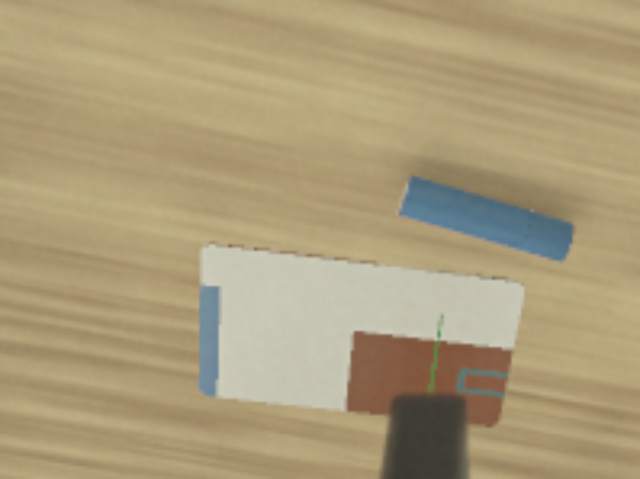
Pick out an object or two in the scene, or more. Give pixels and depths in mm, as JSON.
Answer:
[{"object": "battery", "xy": [487, 220], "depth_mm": 290}, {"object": "card", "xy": [352, 332], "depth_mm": 330}]

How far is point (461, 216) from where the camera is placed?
0.952ft

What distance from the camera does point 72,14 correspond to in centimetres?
28.5

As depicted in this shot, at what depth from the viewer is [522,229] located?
11.44 inches

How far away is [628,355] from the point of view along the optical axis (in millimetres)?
322
